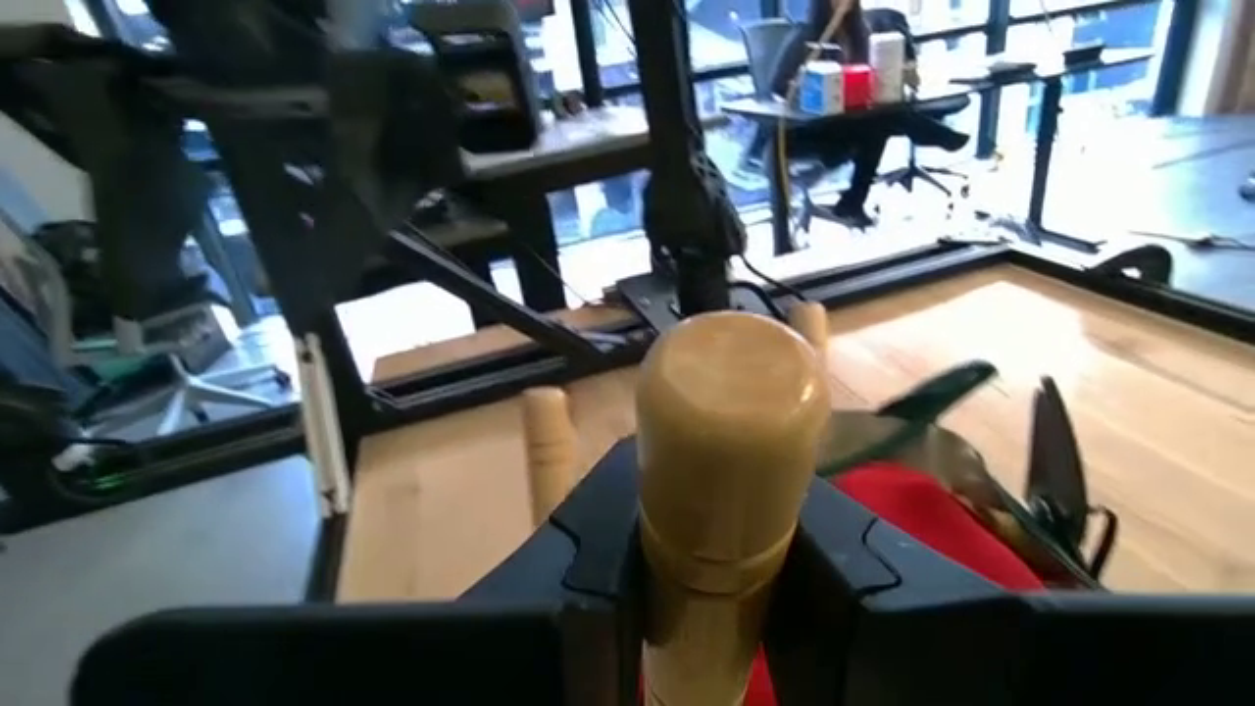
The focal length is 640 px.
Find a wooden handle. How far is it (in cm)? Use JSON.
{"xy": [730, 385], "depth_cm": 6.1}
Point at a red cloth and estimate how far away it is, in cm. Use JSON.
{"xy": [908, 491], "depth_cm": 22.5}
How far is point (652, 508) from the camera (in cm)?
6.9
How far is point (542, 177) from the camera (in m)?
0.990
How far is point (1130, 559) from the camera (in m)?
0.346
